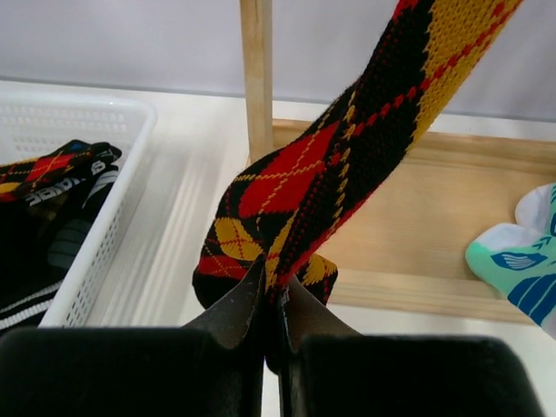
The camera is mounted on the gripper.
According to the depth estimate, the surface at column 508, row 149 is 0.463 metres from the camera.
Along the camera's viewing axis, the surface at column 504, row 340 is 0.349 metres out.
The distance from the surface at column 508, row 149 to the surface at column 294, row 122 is 0.283 metres.
